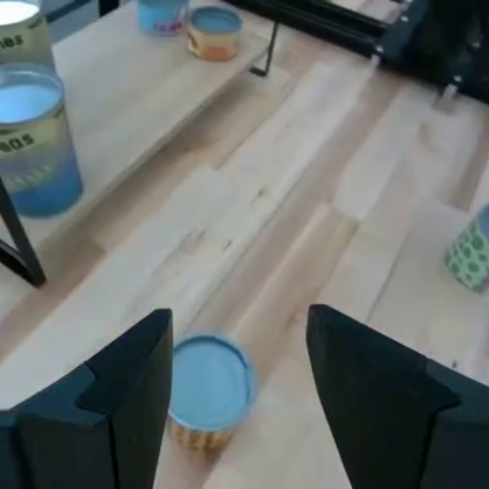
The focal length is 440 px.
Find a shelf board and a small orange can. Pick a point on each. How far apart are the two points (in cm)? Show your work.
Shelf board: pixel (141, 86), depth: about 48.0 cm
Small orange can: pixel (213, 22), depth: about 50.1 cm
Gap across the image: about 11.4 cm
Depth gap = 50.1 - 48.0 = 2.1 cm
Straight-line distance = sqrt(gap across the image^2 + depth gap^2) = sqrt(11.4^2 + 2.1^2) = 11.6 cm
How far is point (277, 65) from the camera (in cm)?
60.1
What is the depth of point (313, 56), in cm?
62.0
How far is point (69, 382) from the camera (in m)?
0.067
